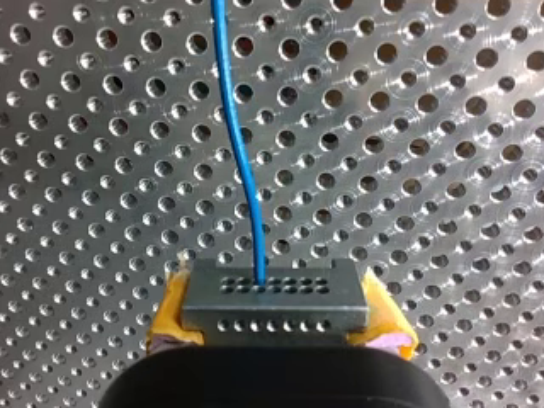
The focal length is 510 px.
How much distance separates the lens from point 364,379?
0.075 meters

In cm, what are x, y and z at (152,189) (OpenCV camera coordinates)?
(-6.1, -0.7, 26.1)

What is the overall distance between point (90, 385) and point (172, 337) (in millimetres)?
270

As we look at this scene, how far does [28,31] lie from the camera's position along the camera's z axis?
23.1cm

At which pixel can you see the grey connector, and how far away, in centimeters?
(271, 298), 10.6 centimeters

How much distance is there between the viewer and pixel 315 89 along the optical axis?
0.742 ft

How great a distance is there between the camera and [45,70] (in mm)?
236

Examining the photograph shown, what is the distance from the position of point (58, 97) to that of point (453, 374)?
26.2cm

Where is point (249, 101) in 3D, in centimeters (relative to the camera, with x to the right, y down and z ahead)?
(-1.0, -4.6, 23.2)

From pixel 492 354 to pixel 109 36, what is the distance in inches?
10.25

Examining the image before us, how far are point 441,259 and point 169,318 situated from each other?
0.190m

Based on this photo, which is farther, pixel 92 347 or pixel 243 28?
pixel 92 347

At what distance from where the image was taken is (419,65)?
216 mm

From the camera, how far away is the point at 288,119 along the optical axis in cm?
23.4

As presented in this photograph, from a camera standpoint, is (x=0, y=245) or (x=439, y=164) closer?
(x=439, y=164)

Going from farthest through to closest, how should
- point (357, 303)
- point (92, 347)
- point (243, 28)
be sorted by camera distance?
point (92, 347), point (243, 28), point (357, 303)

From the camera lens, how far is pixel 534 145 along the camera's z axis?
227mm

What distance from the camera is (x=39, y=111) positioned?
24.6cm
